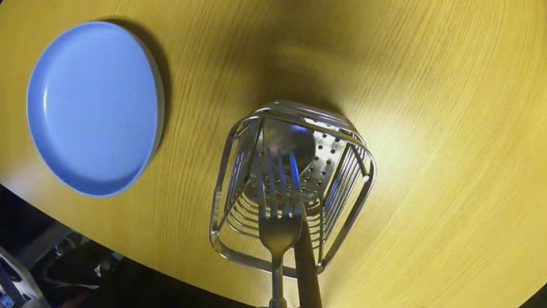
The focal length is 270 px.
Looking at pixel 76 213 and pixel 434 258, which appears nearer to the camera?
pixel 434 258

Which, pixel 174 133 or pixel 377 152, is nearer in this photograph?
pixel 377 152

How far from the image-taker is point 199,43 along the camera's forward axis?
0.711ft

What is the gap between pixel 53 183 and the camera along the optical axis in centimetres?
30.8

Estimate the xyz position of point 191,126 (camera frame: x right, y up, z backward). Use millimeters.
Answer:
(-73, 31, -242)

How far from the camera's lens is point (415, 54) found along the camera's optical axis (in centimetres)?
18.6

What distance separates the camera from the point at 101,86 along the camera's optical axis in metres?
0.24

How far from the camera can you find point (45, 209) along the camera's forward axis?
0.33 m

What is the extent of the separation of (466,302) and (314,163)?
0.30 m

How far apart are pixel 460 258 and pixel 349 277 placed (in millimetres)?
131

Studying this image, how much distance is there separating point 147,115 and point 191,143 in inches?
2.13

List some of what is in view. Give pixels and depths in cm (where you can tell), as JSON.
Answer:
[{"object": "tabletop", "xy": [451, 143], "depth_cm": 20.1}, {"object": "blue plate", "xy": [94, 107], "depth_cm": 24.7}, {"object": "wire cutlery holder", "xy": [292, 182]}, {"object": "fork", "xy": [279, 216]}, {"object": "spoon", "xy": [284, 140]}]

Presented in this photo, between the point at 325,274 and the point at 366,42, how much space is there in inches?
10.34

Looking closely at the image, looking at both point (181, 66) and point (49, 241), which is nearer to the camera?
point (181, 66)

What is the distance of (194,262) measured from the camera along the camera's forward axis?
29.6 centimetres

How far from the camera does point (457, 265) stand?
23.3cm

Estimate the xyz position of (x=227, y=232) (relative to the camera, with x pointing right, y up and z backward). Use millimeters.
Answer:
(-48, -91, -271)

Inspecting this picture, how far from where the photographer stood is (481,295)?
0.24m
